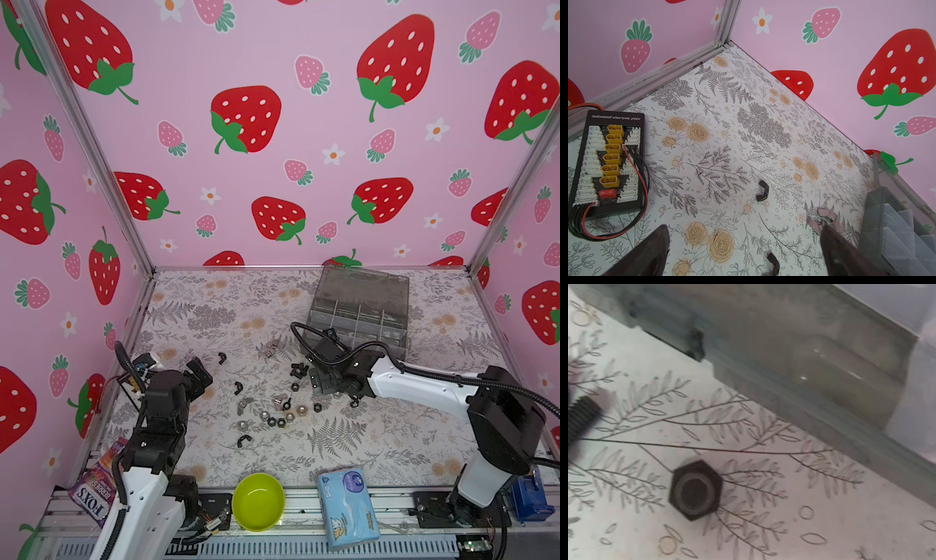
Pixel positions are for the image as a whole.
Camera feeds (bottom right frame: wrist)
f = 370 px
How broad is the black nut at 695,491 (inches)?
0.9 inches
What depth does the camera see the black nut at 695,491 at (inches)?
6.1 inches
